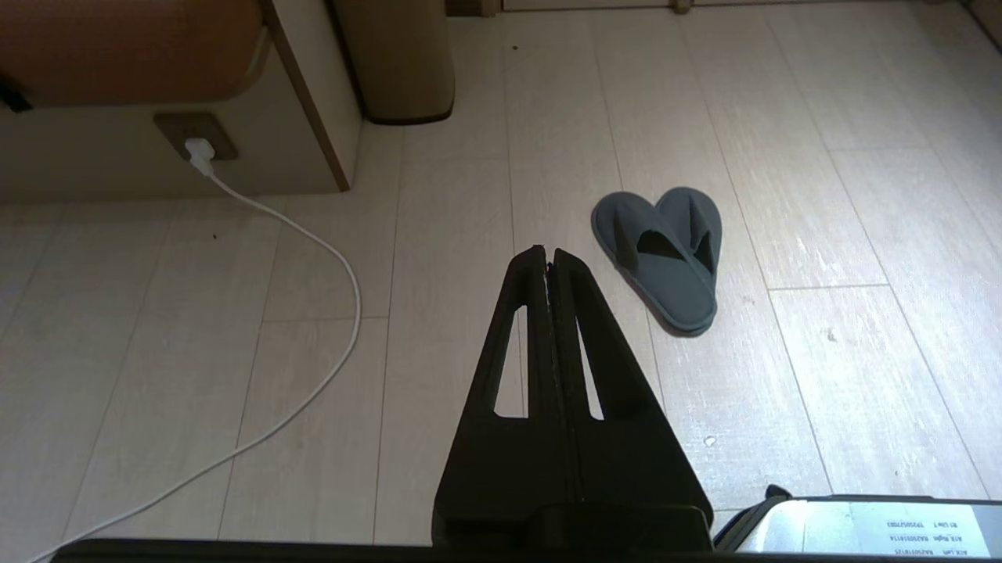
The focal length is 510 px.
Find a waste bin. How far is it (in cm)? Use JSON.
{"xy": [394, 30], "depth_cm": 79.7}
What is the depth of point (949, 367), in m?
0.731
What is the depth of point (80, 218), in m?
0.876
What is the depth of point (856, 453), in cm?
67.6
